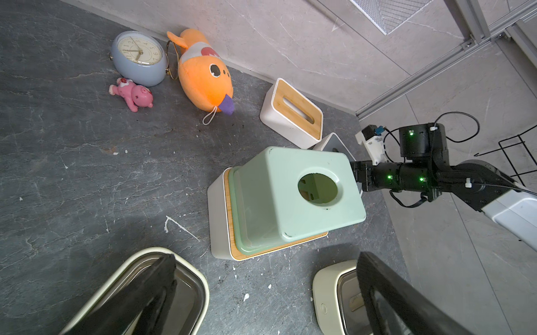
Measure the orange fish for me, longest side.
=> 179 millimeters.
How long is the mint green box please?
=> 197 millimeters.
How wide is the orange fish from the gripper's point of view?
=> 90 millimeters.
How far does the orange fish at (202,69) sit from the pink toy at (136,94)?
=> 121 millimeters.
